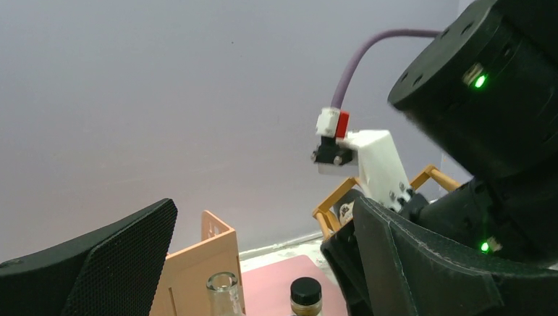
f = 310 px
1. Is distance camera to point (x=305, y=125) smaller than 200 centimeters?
yes
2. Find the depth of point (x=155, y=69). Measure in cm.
60.7 centimeters
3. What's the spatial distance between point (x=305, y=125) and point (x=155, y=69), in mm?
349 millimeters
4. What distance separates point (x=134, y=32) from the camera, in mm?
578 millimeters
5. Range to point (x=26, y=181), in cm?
58.1 centimeters
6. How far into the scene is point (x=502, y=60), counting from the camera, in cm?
12.1 centimeters
